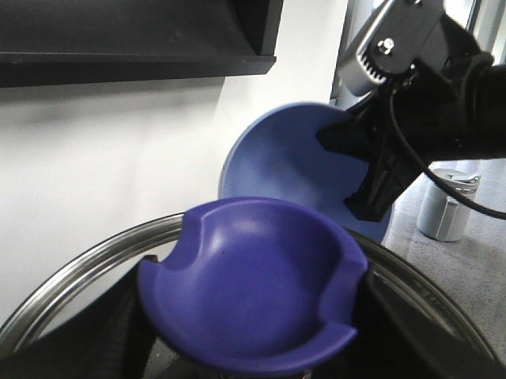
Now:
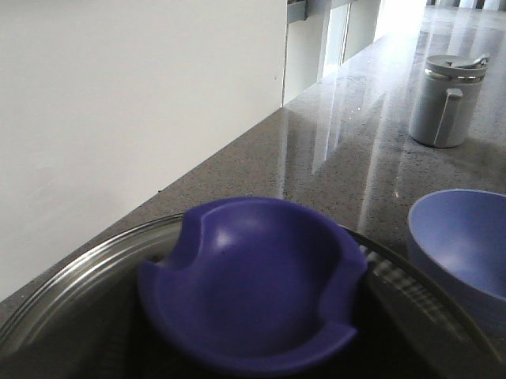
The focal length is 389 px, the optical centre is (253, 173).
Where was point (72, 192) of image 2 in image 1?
hidden
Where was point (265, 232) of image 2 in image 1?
moved
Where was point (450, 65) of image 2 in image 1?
[450, 177]
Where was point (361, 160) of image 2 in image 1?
hidden
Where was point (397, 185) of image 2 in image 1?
hidden
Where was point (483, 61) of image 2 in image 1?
[476, 178]
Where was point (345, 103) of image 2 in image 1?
hidden
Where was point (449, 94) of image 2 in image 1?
[448, 200]
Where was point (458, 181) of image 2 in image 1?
[452, 269]
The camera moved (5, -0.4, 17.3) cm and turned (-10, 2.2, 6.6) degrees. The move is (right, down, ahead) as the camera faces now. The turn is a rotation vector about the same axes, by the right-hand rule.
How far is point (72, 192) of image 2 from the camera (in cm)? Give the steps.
Match in image 1: hidden, so can't triangulate
Depth by eye ≈ 36.6 cm
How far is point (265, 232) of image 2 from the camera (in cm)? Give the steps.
Match in image 1: it moved, so can't triangulate
Depth by eye ≈ 11.7 cm
